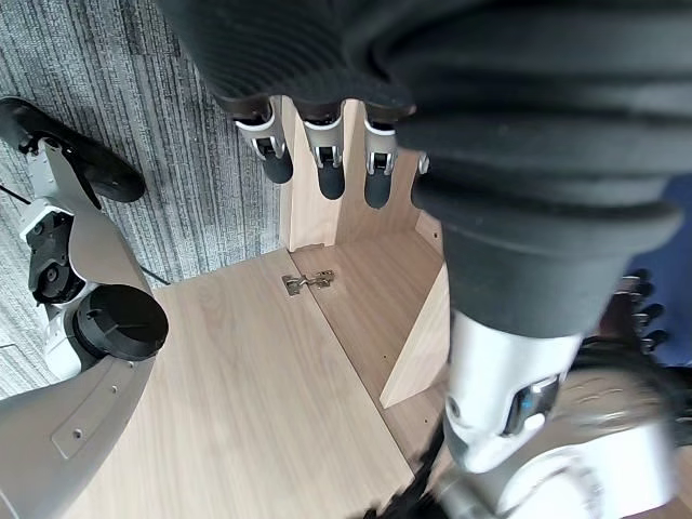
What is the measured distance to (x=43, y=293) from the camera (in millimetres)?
363

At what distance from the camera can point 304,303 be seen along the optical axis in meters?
0.658

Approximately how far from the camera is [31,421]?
0.229 metres

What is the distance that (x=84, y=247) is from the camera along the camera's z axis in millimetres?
375

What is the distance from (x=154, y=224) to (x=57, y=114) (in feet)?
0.699

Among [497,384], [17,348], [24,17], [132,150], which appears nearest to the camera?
[497,384]

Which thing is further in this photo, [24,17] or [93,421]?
[24,17]

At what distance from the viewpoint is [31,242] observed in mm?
391

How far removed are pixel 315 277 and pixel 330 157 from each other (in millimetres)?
535

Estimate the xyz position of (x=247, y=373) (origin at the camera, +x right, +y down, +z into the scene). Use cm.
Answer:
(-17.6, 15.5, 55.9)

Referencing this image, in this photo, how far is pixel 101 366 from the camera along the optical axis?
29.8cm

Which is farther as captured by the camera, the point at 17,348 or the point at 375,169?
the point at 17,348

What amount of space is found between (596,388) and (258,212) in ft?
2.188

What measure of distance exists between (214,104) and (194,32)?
0.586m

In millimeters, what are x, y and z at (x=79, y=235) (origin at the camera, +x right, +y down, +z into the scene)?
(-306, -49, 381)

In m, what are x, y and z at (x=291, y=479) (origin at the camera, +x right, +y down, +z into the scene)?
(-0.085, 0.273, 0.464)

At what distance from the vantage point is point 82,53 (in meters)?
0.451

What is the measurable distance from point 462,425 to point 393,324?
1.789 ft

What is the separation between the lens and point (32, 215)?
396 mm

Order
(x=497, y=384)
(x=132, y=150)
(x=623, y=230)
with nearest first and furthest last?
(x=623, y=230)
(x=497, y=384)
(x=132, y=150)

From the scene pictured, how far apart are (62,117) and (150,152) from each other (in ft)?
0.384

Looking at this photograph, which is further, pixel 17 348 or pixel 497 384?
pixel 17 348

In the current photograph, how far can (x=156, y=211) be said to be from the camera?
2.073 ft
